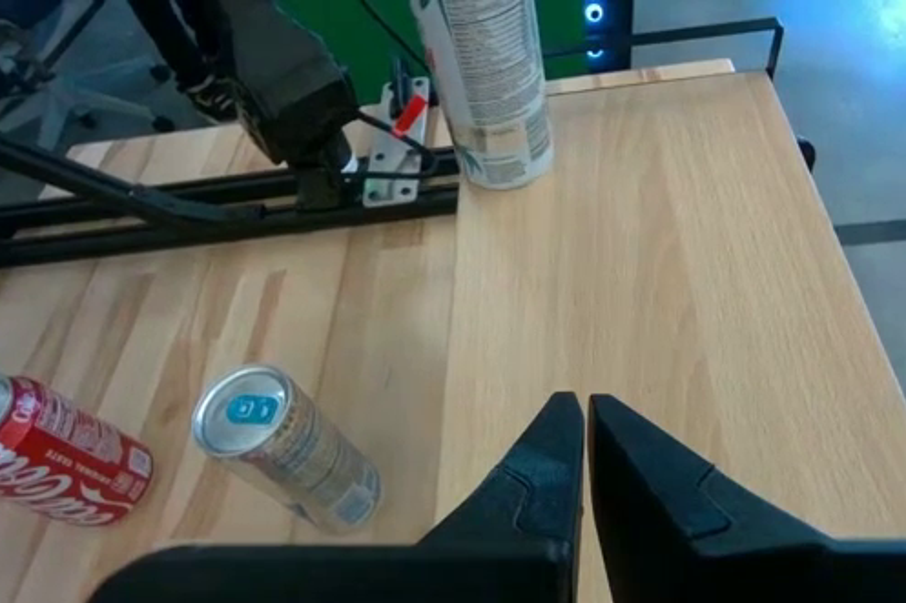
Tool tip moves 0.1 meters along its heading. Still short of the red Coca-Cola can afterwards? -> Yes.
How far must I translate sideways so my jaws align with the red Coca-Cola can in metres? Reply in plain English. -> The horizontal offset in the image from the tool tip to the red Coca-Cola can is 0.303 meters left.
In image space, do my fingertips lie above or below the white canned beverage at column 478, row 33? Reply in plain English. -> The fingertips appear below the white canned beverage at column 478, row 33 in the picture.
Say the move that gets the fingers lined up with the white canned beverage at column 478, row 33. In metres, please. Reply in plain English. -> Pointing the fingers straight at the white canned beverage at column 478, row 33 calls for a shift of 0.038 meters left and 0.084 meters up.
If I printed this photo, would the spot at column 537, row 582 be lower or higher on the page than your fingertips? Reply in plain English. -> In the photo, the spot at column 537, row 582 appears lower than the fingertips.
